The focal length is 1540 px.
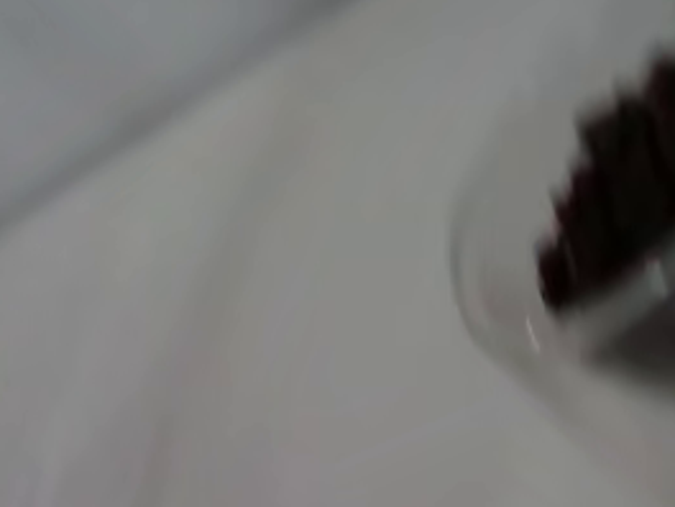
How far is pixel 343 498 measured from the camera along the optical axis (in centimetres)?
47.0

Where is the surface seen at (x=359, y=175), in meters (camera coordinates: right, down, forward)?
(0.008, -0.029, 0.577)

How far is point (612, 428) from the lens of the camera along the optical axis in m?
0.379

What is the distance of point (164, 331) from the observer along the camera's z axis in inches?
25.92

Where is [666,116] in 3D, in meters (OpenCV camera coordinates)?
(0.064, -0.027, 0.310)

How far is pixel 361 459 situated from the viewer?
47.3 centimetres

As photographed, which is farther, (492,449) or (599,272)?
(492,449)

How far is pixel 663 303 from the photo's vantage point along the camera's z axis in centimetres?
27.3

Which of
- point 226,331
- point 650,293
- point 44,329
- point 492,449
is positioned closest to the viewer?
point 650,293

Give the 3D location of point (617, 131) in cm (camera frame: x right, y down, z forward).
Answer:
(5.6, -2.5, 32.0)

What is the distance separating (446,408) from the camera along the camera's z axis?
449 millimetres

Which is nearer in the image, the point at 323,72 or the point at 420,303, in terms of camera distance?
the point at 420,303

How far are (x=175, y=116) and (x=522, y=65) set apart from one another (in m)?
0.321

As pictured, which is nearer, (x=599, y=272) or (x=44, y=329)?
(x=599, y=272)

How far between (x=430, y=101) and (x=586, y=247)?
251mm

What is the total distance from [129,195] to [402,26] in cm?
23.5

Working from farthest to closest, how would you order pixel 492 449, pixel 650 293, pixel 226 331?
pixel 226 331
pixel 492 449
pixel 650 293

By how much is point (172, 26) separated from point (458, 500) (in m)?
0.389

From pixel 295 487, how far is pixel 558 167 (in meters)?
0.197

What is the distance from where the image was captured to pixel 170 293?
2.217 ft

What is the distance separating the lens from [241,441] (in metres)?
0.546

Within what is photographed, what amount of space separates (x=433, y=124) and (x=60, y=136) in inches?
14.52

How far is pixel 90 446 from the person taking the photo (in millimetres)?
661
